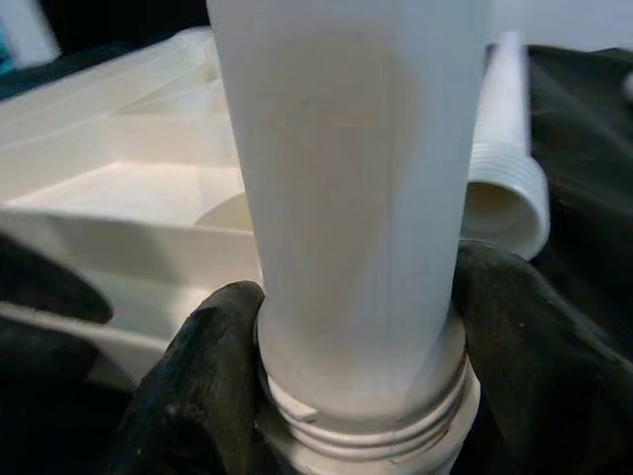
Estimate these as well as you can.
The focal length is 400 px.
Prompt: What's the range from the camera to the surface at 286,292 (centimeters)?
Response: About 6.6 cm from the camera.

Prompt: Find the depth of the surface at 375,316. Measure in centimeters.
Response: Estimated at 6.3 cm.

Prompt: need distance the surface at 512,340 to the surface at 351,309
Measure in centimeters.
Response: Estimated: 2.7 cm.

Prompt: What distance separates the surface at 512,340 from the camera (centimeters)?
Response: The surface at 512,340 sits about 6.4 cm away.

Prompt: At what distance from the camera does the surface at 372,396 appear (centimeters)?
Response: The depth is 6.8 cm.

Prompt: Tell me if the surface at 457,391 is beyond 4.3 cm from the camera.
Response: Yes.

